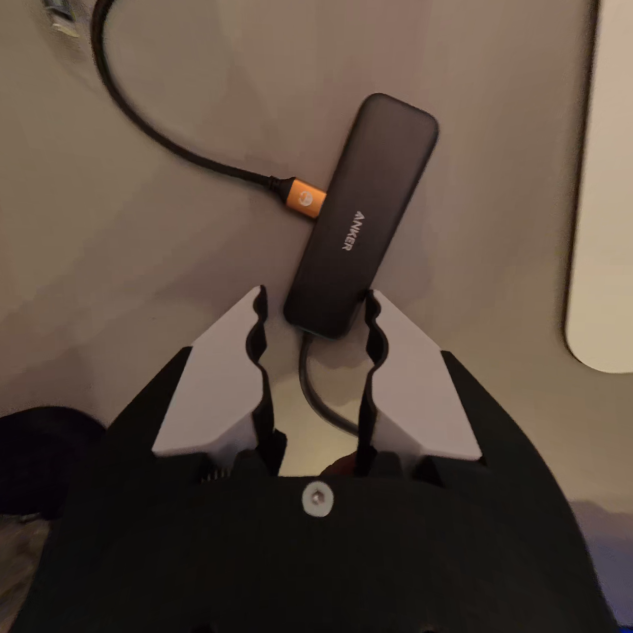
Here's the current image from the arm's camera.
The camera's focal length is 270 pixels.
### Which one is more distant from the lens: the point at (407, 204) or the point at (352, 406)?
The point at (352, 406).

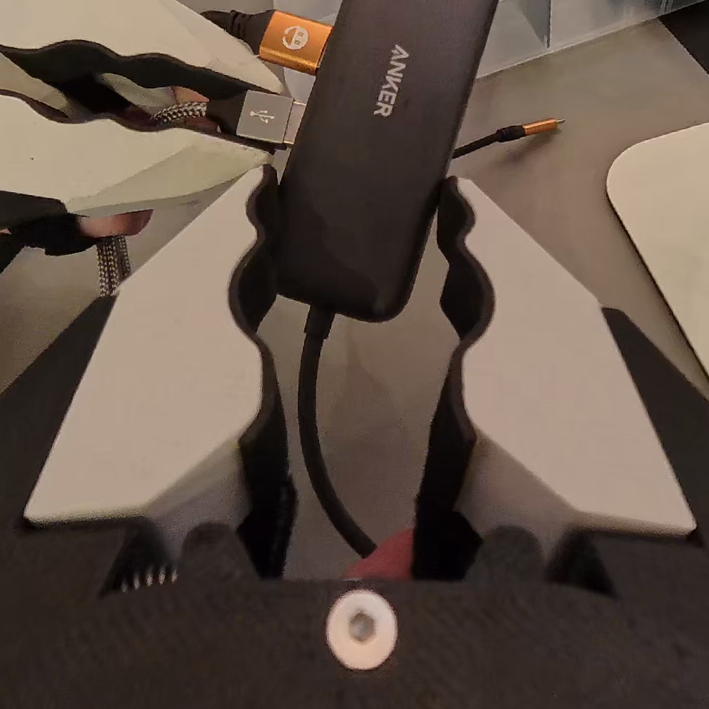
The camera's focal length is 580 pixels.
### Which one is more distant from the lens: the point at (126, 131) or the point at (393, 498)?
The point at (393, 498).

